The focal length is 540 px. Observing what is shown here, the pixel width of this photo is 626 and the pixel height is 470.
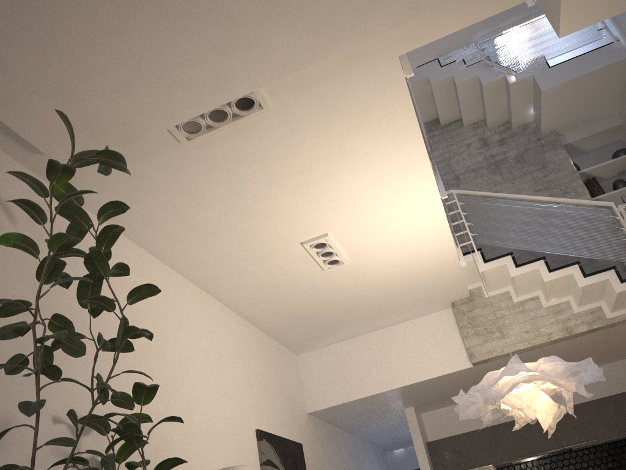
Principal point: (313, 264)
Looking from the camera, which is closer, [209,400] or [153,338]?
[153,338]

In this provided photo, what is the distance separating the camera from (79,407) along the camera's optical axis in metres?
3.32

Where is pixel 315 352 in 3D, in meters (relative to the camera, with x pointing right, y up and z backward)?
(0.04, -1.21, -7.52)

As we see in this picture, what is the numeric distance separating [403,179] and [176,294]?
226cm

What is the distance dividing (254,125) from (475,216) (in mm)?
3556

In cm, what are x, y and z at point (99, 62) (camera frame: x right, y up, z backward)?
(-113, 107, -286)

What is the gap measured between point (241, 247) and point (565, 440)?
212 inches

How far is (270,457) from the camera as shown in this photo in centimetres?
561

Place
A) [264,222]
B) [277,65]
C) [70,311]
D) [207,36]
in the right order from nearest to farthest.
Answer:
[207,36] → [277,65] → [70,311] → [264,222]

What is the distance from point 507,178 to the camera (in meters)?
7.36

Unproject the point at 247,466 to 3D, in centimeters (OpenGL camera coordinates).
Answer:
(-53, -163, -438)

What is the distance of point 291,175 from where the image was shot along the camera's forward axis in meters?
4.16

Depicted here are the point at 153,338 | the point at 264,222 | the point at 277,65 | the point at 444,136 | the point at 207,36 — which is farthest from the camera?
the point at 444,136

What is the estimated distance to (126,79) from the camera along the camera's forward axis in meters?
2.98

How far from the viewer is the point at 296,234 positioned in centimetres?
488

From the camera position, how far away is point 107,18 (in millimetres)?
2653

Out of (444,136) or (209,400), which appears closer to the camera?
(209,400)

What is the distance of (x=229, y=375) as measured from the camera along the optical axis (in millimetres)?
5408

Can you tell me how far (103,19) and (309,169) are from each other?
1840mm

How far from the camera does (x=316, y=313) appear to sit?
6.48 metres

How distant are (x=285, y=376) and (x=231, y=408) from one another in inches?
68.0

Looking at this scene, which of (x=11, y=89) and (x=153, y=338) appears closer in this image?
(x=11, y=89)

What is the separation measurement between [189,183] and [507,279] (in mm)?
4199
